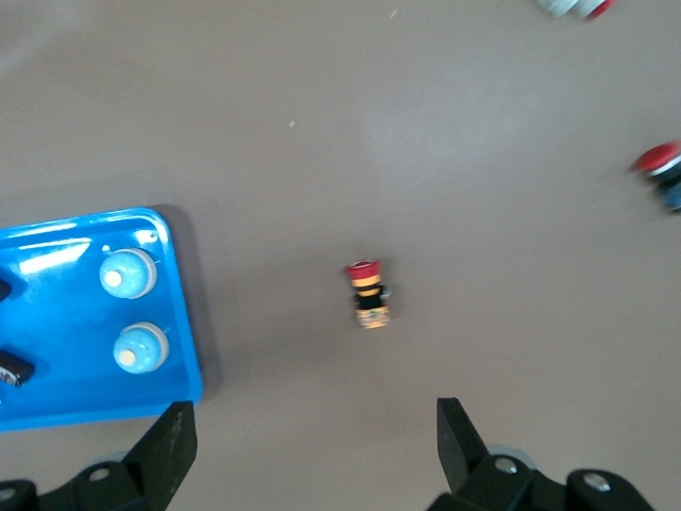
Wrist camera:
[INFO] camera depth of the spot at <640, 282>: 486 millimeters
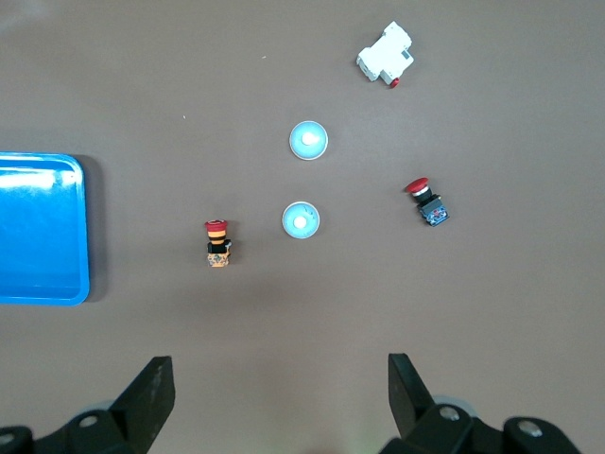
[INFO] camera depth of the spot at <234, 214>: 641 millimeters
